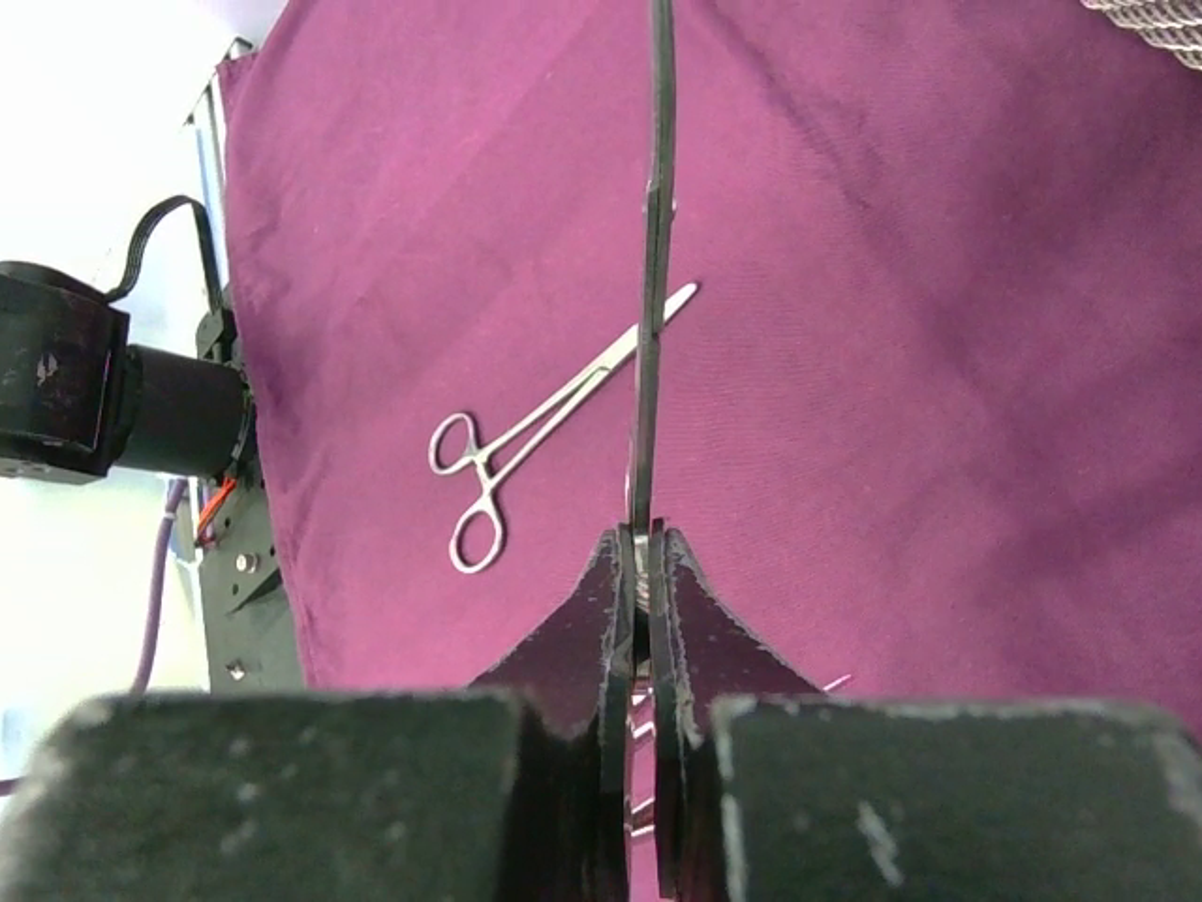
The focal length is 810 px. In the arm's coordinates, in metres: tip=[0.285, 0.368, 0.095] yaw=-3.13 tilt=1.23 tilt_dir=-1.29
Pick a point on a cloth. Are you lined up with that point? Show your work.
Cloth: at (1058, 414)
Where the gripper would land if lowered vertically: (838, 578)
Gap right in the picture ≈ 0.058 m
Gap up in the picture ≈ 0.034 m
Picture right, in the arm's axes = (cos(yaw), sin(yaw)) = (cos(-3.13), sin(-3.13)) = (-1.000, -0.012)
Picture up, in the arm's axes = (-sin(yaw), cos(yaw)) = (0.012, -1.000)
Move = gap right × picture right + gap up × picture up = 0.058 × (-1.000, -0.012) + 0.034 × (0.012, -1.000) = (-0.058, -0.035) m
New position = tip + move = (0.285, 0.368) + (-0.058, -0.035) = (0.227, 0.333) m
Distance to move = √((-0.058)² + (-0.035)²) = 0.068 m
Lined up (within 0.02 m)? 0.068 ≥ 0.02, so no
